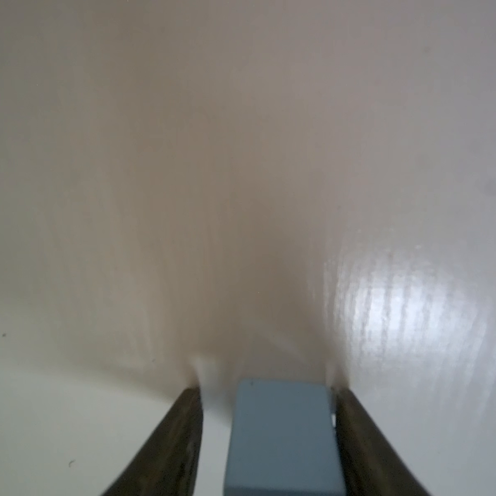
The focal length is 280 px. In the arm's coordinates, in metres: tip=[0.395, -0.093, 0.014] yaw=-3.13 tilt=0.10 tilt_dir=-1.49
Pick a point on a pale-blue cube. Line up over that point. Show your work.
Pale-blue cube: at (284, 438)
Where the gripper would land: (267, 399)
Gap right in the image ≈ 0.004 m
Gap up in the image ≈ 0.008 m (as if seen from straight overhead; perspective puts the point's pixel below the landing spot)
Image right, in the arm's axes = (cos(yaw), sin(yaw)) = (cos(-3.13), sin(-3.13)) = (-1.000, -0.012)
Image up, in the arm's axes = (-sin(yaw), cos(yaw)) = (0.012, -1.000)
Move = gap right × image right + gap up × image up = 0.004 × (-1.000, -0.012) + 0.008 × (0.012, -1.000) = (-0.004, -0.008) m
Target = tip + move = (0.395, -0.093) + (-0.004, -0.008) = (0.391, -0.101) m
Length of the move = √((-0.004)² + (-0.008)²) = 0.009 m
Lined up already (within 0.02 m)? 0.009 < 0.02, so yes
